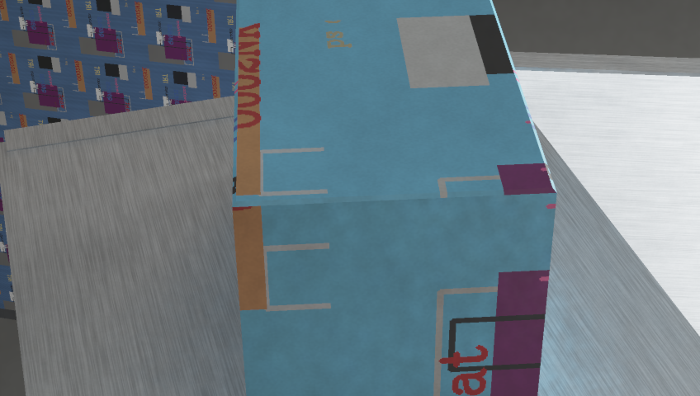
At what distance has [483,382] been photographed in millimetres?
295

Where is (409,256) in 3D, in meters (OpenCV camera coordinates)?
(0.012, 0.012, 0.273)

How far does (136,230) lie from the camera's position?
42.3 cm

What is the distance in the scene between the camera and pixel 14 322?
1.325 metres

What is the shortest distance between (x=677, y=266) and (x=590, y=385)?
207mm

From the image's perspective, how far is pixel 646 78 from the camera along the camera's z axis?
50.5 cm

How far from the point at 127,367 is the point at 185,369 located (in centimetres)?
1.6

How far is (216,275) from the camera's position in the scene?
1.321ft

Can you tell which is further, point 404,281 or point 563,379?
point 563,379

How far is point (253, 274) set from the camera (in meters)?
0.273

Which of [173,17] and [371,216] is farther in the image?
[173,17]

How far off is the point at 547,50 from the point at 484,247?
154.5 cm

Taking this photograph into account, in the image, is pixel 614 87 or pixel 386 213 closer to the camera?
pixel 386 213

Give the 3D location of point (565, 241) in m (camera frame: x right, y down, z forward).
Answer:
(0.068, 0.014, 0.415)

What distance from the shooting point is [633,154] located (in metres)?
0.525

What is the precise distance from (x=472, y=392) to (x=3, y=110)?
0.757 metres

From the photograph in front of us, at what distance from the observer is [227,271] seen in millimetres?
405

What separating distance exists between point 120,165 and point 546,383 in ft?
0.569

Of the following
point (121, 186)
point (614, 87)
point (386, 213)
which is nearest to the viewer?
point (386, 213)

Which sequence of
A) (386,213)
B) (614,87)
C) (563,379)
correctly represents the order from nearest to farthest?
1. (386,213)
2. (563,379)
3. (614,87)

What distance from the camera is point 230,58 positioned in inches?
35.99

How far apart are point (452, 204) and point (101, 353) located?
0.148 m

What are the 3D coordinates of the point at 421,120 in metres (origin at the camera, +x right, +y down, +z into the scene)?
(0.016, -0.017, 0.289)
